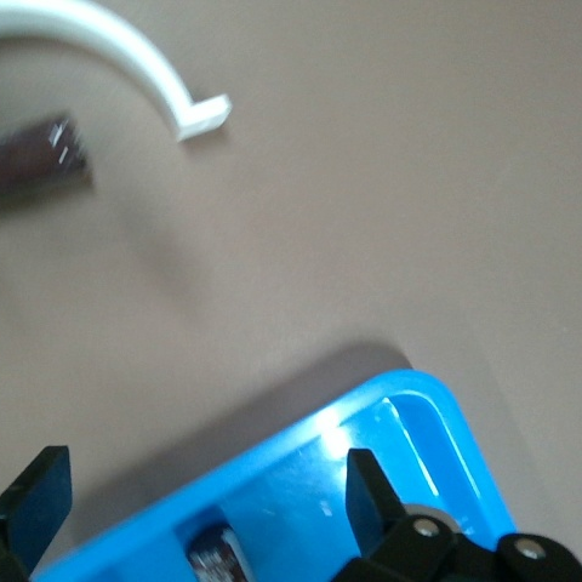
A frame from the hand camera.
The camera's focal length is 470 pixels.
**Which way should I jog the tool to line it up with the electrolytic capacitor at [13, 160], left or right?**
left

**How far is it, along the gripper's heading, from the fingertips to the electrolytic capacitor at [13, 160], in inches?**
2.4 in

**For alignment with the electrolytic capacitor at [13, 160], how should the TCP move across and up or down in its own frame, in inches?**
left: 3.7 in; up: 4.7 in

